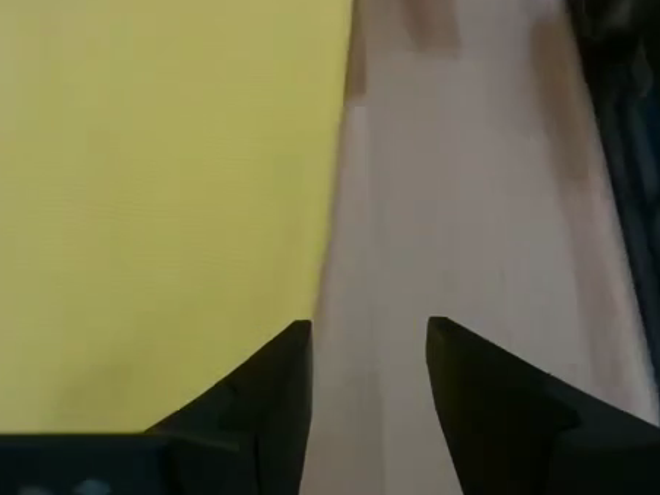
* **the surface at [133, 284] observed depth:** 16 centimetres.
* **the surface at [253, 285] camera distance:** 16 centimetres.
* **the surface at [304, 370] camera range:** 9 centimetres.
